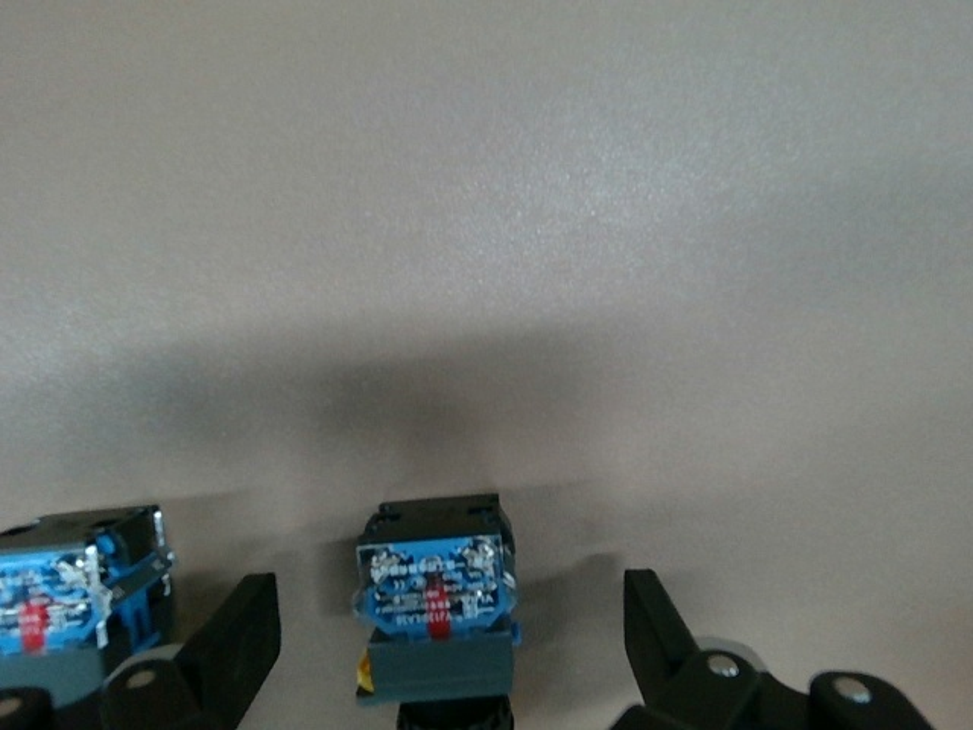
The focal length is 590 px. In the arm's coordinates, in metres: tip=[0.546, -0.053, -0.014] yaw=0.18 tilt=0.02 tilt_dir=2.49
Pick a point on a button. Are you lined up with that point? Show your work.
Button: pixel (434, 595)
Going straight down, the gripper lands at: (451, 581)
Error right in the picture ≈ -0.001 m
Error up in the picture ≈ 0.010 m (as if seen from straight overhead; perspective puts the point's pixel below the landing spot)
Picture right, in the arm's axes = (cos(yaw), sin(yaw)) = (cos(0.18), sin(0.18)) = (0.984, 0.179)
Picture up, in the arm's axes = (-sin(yaw), cos(yaw)) = (-0.179, 0.984)
Move = error right * picture right + error up * picture up = -0.001 * (0.984, 0.179) + 0.010 * (-0.179, 0.984) = (-0.003, 0.010) m
Goal = tip + move = (0.546, -0.053) + (-0.003, 0.010) = (0.543, -0.043) m
Distance to move = sqrt((-0.003)^2 + 0.010^2) = 0.010 m
Lined up (within 0.02 m)? 0.010 < 0.02, so yes
